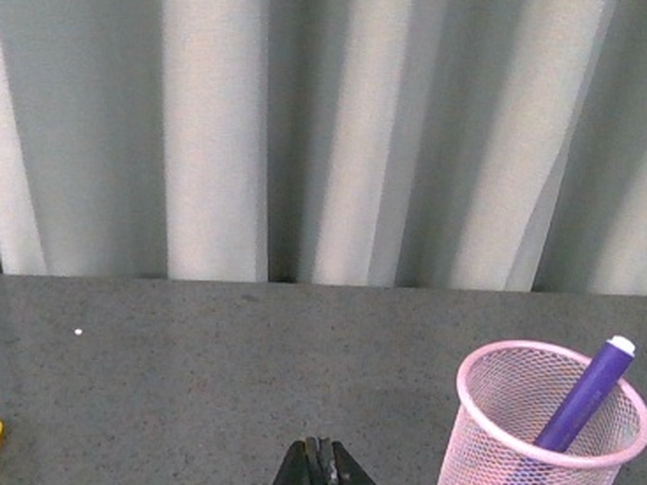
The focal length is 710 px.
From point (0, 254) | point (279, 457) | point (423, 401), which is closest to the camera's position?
point (279, 457)

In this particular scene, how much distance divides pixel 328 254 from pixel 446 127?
0.469 feet

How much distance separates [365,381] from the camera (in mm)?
507

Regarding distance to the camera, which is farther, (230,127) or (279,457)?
(230,127)

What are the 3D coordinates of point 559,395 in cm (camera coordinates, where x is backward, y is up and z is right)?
(-39.3, -8.4, 12.8)

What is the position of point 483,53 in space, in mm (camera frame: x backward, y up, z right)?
(-584, 145, 123)

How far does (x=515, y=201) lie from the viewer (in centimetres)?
60.6

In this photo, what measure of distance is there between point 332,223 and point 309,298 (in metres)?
0.07

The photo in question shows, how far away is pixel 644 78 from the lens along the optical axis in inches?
23.83

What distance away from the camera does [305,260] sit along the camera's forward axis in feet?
2.11

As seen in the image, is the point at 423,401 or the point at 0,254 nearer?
the point at 423,401

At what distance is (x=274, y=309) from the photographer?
0.58m

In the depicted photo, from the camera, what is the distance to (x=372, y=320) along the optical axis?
584mm

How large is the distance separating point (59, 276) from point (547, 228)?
422 millimetres

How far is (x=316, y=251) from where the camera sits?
631mm

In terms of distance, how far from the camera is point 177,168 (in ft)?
1.87

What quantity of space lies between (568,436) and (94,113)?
1.330 feet

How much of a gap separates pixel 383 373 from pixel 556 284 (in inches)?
10.00

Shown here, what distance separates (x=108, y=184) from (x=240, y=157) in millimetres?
118

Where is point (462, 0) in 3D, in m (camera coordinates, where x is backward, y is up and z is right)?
(-0.560, 0.178, 0.102)

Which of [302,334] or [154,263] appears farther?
[154,263]

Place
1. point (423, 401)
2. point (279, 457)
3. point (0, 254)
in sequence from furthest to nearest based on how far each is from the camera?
point (0, 254)
point (423, 401)
point (279, 457)

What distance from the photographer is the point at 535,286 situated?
695mm
